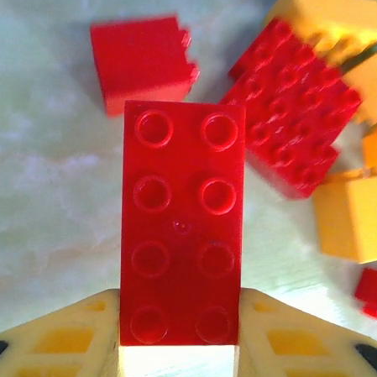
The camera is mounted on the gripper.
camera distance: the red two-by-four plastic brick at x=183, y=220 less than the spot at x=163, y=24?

Yes

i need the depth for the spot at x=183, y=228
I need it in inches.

3.3 in

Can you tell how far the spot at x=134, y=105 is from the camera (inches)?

3.2 in

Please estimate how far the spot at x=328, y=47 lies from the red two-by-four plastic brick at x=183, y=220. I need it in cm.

13.8 cm

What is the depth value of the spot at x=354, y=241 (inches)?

6.1 in

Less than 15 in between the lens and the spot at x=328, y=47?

Yes

